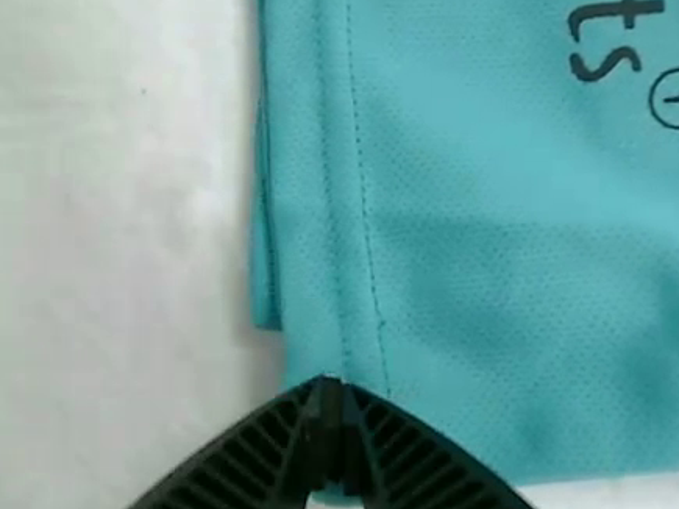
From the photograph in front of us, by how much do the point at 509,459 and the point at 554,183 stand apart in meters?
0.053

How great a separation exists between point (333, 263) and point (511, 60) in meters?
0.053

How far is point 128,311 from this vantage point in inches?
5.74

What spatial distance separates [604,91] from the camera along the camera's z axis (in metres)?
0.134

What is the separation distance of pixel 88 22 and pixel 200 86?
28 mm

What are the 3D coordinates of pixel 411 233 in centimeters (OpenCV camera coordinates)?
(1.4, -0.4, 13.7)

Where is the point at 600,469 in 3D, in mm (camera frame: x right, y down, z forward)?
(49, 40, 127)

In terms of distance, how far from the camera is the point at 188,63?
149 millimetres

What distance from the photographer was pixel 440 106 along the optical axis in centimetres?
13.9

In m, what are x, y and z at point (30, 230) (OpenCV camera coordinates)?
(-0.064, -0.005, 0.151)

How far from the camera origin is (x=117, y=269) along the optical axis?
147 millimetres

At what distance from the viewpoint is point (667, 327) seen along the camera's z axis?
126 mm

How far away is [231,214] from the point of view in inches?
5.69

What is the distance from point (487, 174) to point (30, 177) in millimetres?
94

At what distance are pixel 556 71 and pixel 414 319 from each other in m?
0.055

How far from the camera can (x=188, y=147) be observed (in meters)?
0.147

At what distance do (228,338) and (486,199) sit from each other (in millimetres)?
58

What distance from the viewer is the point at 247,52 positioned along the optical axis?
14.8cm
